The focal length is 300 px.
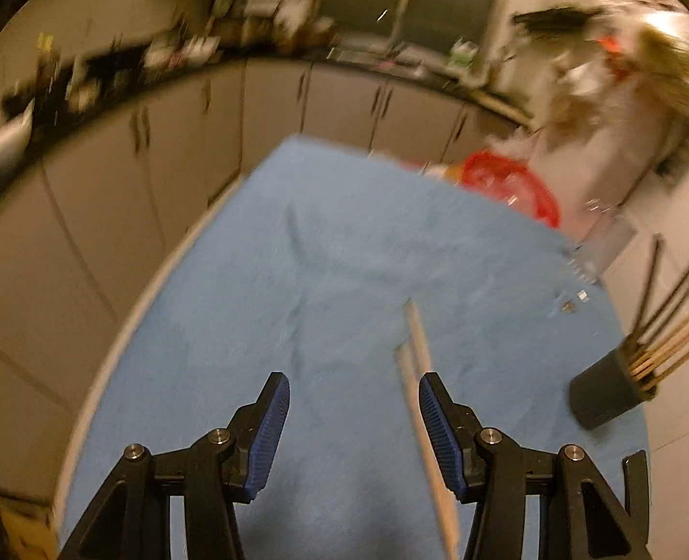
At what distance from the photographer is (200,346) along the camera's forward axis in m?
0.23

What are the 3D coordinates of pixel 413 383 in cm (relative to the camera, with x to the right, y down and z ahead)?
(6.1, 9.0, 24.5)

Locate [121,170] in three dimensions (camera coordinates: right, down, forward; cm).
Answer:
(-71.3, -36.8, 70.7)

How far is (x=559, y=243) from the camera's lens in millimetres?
493

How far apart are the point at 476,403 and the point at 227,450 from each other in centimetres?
24.2

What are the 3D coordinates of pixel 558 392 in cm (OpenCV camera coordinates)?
(24.8, 12.6, 26.1)

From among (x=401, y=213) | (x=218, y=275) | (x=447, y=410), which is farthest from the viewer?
(x=401, y=213)

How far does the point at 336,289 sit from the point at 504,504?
25.9cm

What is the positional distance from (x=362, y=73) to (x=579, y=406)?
1.43 meters

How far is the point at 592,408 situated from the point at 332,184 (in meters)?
0.46

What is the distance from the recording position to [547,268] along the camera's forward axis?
0.42 metres

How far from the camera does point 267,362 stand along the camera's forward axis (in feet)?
0.76

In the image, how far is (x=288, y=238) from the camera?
332mm

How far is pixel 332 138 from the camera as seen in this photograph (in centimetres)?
141.1

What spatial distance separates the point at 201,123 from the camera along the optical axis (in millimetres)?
1064

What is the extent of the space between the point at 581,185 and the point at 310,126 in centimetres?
125.0

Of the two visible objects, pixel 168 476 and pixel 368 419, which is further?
pixel 368 419

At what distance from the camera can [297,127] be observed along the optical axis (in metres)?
1.40

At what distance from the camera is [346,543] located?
0.482 feet

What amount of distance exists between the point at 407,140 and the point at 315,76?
21.91 inches

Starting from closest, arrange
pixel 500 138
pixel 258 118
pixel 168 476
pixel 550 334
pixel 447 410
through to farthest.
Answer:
pixel 168 476
pixel 447 410
pixel 550 334
pixel 500 138
pixel 258 118

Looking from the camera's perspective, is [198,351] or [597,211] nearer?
[198,351]

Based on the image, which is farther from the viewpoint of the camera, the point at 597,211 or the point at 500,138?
the point at 500,138
